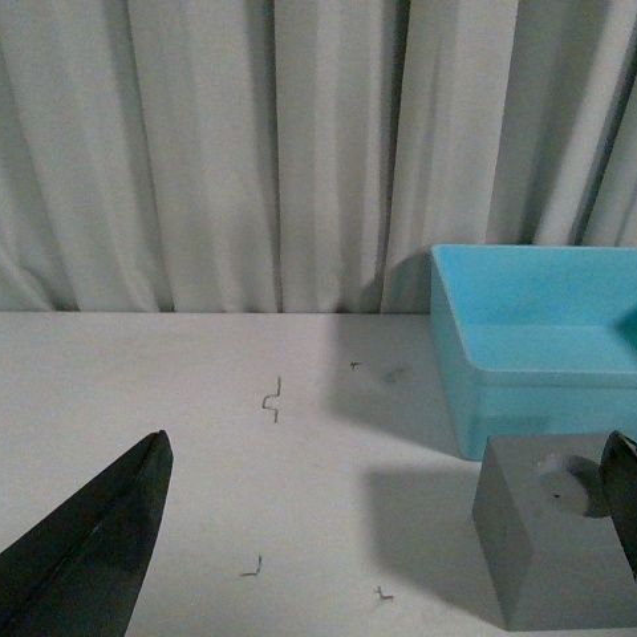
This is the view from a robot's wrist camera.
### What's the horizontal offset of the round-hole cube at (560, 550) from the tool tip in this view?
Right: 11.6 cm.

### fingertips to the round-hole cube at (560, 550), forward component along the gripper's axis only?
10.6 cm.

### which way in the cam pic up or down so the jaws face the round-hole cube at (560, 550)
Down.

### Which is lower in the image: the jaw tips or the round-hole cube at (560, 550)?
The round-hole cube at (560, 550).

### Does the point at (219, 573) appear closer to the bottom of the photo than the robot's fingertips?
Yes.

